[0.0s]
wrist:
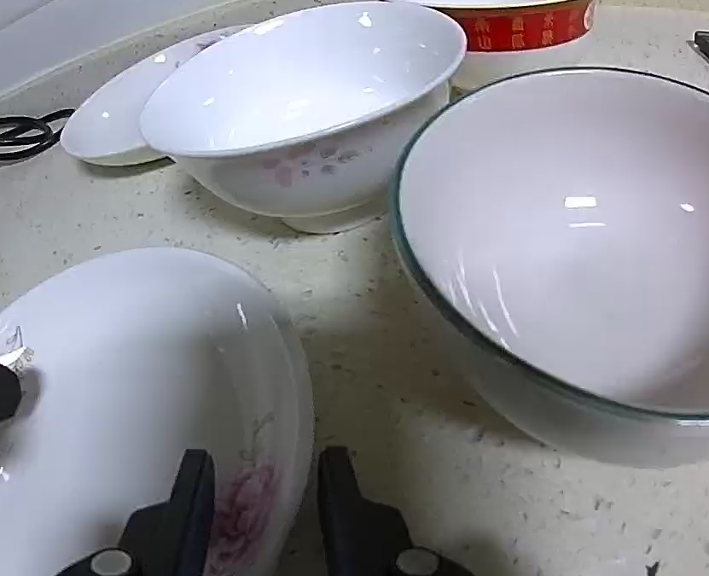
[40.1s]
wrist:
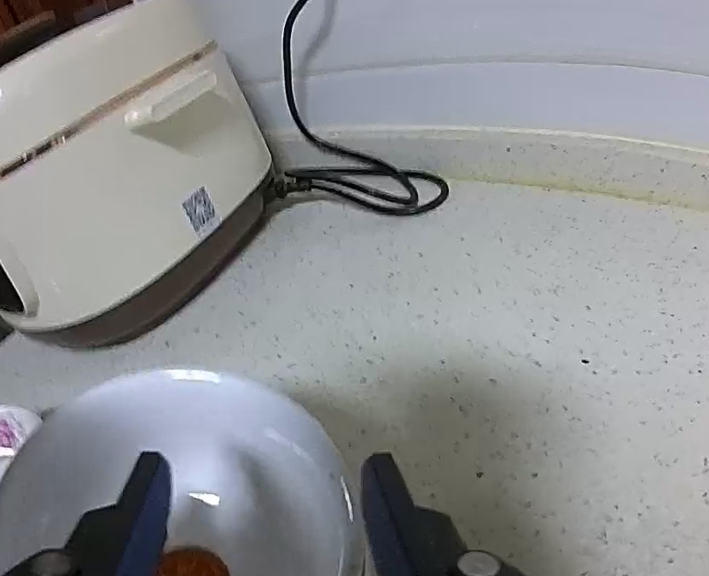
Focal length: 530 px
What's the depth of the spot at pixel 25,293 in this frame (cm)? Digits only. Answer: 28.7
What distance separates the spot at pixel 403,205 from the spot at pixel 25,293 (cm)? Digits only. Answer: 27.3
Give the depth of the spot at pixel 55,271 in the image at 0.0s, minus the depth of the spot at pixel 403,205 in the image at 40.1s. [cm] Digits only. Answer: -17.7
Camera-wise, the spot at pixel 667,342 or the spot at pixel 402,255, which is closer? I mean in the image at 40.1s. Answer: spot at pixel 667,342
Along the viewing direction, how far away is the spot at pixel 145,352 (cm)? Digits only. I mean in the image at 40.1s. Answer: 33.2
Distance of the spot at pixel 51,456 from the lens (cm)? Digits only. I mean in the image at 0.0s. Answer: 14.3
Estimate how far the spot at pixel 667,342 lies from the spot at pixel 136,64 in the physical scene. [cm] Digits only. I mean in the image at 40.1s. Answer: 34.0
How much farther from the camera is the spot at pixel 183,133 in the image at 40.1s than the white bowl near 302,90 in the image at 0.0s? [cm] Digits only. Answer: 11.6
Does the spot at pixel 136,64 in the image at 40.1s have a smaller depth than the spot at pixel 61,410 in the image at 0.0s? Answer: no
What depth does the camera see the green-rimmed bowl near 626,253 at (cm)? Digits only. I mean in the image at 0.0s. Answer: 14.0
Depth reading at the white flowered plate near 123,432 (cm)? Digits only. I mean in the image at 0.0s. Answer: 14.5
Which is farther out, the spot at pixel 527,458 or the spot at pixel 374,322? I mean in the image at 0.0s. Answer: spot at pixel 374,322
